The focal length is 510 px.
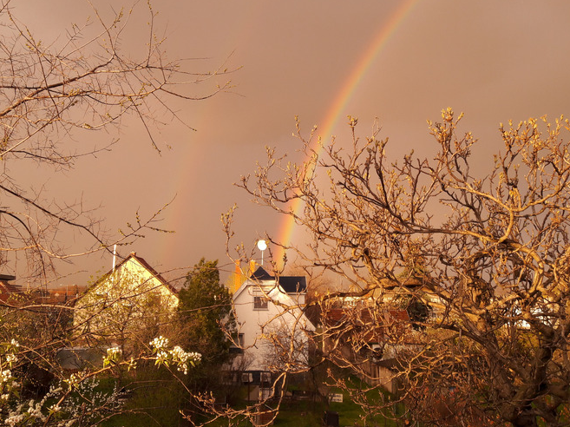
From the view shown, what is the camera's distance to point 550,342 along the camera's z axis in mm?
3991

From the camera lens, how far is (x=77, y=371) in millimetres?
3922

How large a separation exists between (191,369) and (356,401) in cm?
1308

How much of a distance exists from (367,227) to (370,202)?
0.24 metres

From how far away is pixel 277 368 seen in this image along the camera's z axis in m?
4.62

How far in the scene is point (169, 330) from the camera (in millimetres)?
12386

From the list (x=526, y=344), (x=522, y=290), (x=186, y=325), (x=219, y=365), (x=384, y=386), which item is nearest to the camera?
(x=522, y=290)

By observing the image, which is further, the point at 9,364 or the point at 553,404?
the point at 553,404

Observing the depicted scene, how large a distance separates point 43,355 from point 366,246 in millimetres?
2669

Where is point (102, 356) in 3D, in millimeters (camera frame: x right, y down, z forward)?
(-1491, 1165, 4156)

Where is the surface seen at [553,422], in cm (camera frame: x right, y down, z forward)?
(197, 153, 390)

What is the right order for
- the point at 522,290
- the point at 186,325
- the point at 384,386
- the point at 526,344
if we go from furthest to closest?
the point at 186,325
the point at 526,344
the point at 384,386
the point at 522,290

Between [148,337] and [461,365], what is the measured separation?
412 cm

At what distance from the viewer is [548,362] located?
3.89 m

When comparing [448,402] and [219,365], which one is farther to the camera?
[219,365]

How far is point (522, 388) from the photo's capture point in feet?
13.4

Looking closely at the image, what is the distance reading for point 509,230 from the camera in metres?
3.84

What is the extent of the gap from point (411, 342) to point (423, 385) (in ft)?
1.88

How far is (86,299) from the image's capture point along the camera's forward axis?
343cm

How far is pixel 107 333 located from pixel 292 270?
1857 mm

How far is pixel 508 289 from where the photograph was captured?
15.5 feet

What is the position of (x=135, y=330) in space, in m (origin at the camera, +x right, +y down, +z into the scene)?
(-0.99, 0.77, 3.36)

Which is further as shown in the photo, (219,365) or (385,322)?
(219,365)
